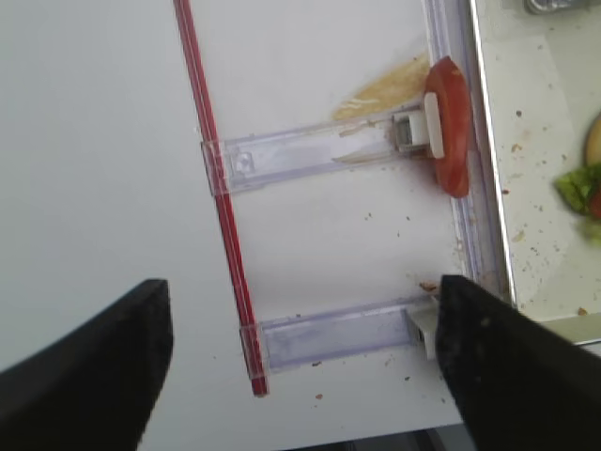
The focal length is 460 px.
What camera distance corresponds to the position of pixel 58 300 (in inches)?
13.39

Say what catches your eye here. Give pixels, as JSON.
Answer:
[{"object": "clear plastic rail", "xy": [300, 158]}]

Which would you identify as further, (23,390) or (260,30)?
(260,30)

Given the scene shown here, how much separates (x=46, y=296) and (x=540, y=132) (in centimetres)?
37.0

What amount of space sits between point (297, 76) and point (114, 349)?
0.851ft

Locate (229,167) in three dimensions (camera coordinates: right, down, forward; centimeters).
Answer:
(-5.1, -2.5, 32.6)

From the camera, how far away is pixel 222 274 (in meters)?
0.34

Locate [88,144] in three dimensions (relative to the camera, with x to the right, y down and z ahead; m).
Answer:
(-0.150, -0.042, 0.326)

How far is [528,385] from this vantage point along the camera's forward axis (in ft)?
0.25

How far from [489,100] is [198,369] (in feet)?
0.93

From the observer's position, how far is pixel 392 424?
346 millimetres

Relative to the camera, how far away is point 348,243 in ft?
1.09

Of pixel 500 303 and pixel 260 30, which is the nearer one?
pixel 500 303

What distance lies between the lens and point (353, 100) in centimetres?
32.0

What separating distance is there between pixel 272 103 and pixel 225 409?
22.8 cm

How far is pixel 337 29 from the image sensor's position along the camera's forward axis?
1.030 feet

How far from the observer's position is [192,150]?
32.5cm

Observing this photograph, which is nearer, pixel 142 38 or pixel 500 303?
pixel 500 303
